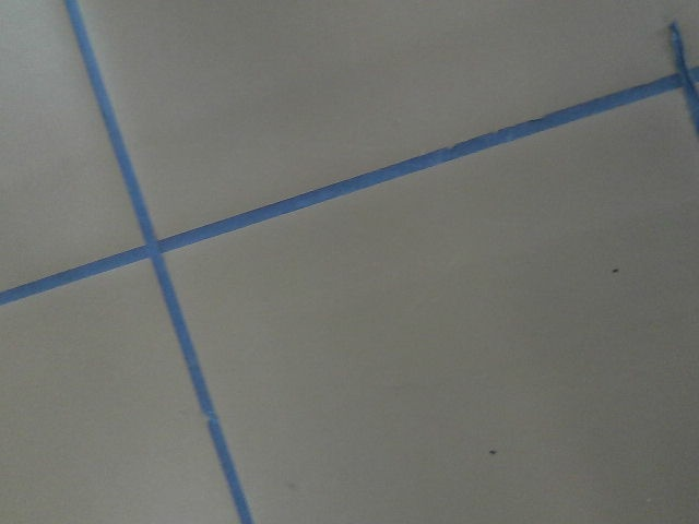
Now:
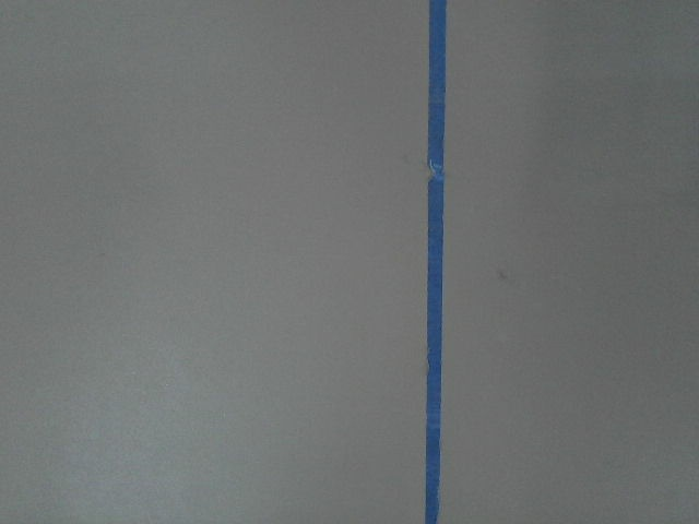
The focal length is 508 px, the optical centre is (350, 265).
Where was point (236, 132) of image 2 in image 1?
[53, 422]
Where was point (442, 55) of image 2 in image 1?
[187, 326]
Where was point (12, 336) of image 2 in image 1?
out of view
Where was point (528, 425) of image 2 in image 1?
out of view
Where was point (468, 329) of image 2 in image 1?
out of view
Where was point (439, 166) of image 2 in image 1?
[211, 412]
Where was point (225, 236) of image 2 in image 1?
[66, 505]
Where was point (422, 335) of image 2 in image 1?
out of view
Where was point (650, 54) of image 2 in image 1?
[343, 283]
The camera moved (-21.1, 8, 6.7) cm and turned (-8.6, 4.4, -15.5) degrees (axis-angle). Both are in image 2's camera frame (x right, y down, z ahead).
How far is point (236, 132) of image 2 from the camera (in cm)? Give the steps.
Match in image 1: (53, 422)
Lens distortion: small
With the camera's turn undone = (53, 422) rotated by (8.6, -4.4, 15.5) degrees = (-16, 257)
Parallax in x = -16 − 236 = -252 px
Pixels from centre = -16 − 350 = -366 px
Depth = (focal length × move right − pixels from centre × move ahead) ÷ parallax = (508 × (-21.1) − (-366) × 6.7) ÷ (-252) = (-10718.8 − (-2452.2)) ÷ (-252) = -8266.6 ÷ (-252) = 32.8 cm
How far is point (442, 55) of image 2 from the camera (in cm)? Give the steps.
Match in image 1: (187, 326)
Lens distortion: small
With the camera's turn undone = (187, 326) rotated by (8.6, -4.4, 15.5) degrees = (143, 199)
Parallax in x = 143 − 442 = -299 px
Pixels from centre = 143 − 350 = -207 px
Depth = (focal length × move right − pixels from centre × move ahead) ÷ parallax = (508 × (-21.1) − (-207) × 6.7) ÷ (-299) = (-10718.8 − (-1386.9)) ÷ (-299) = -9331.9 ÷ (-299) = 31.2 cm
